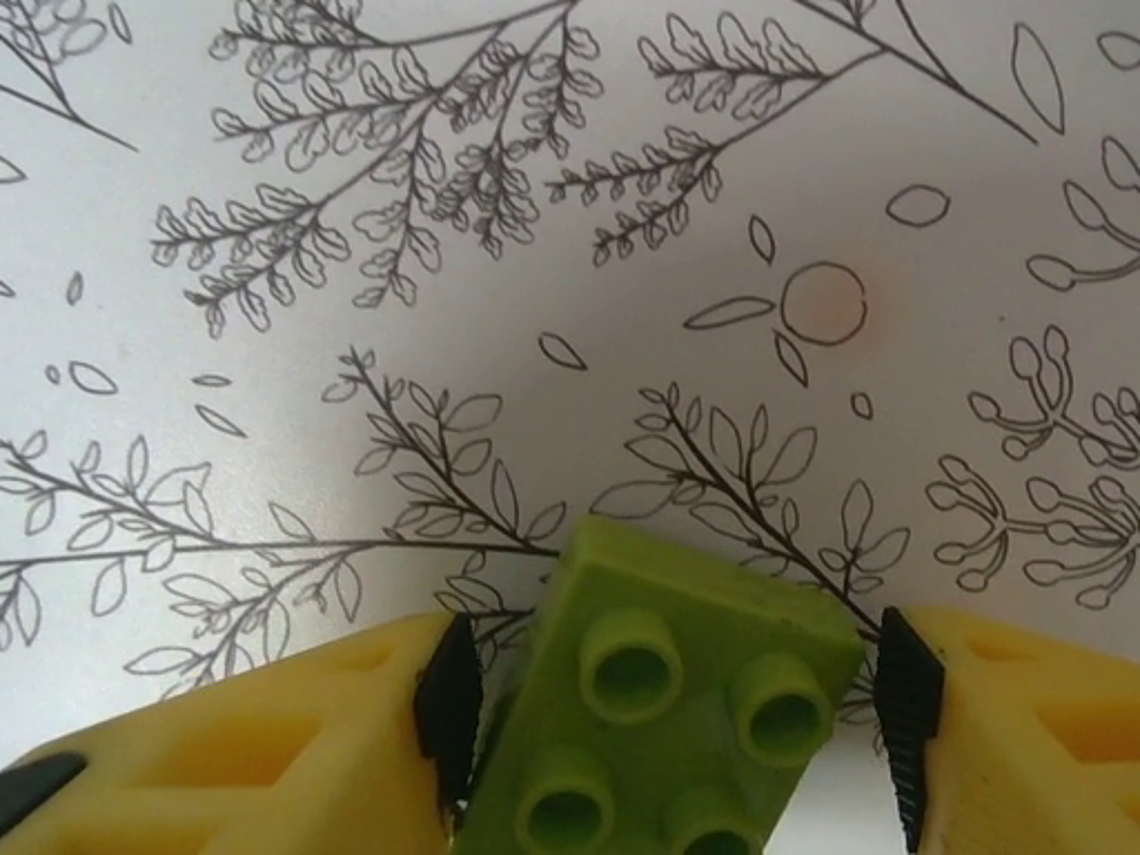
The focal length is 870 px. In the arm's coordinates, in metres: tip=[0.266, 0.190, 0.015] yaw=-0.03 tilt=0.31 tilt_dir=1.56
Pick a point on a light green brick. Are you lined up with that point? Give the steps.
Light green brick: pixel (686, 620)
Spot straight below the gripper: (681, 651)
Offset right in the image ~ 0.001 m
Offset up in the image ~ 0.008 m
Image right, in the arm's axes = (cos(yaw), sin(yaw)) = (cos(-0.03), sin(-0.03)) = (1.000, -0.030)
Image up, in the arm's axes = (-sin(yaw), cos(yaw)) = (0.030, 1.000)
Move = offset right * image right + offset up * image up = 0.001 * (1.000, -0.030) + 0.008 * (0.030, 1.000) = (0.001, 0.008) m
New position = tip + move = (0.266, 0.190) + (0.001, 0.008) = (0.267, 0.198) m
Distance to move = sqrt(0.001**2 + 0.008**2) = 0.008 m
Lined up (within 0.02 m)? 0.008 < 0.02, so yes
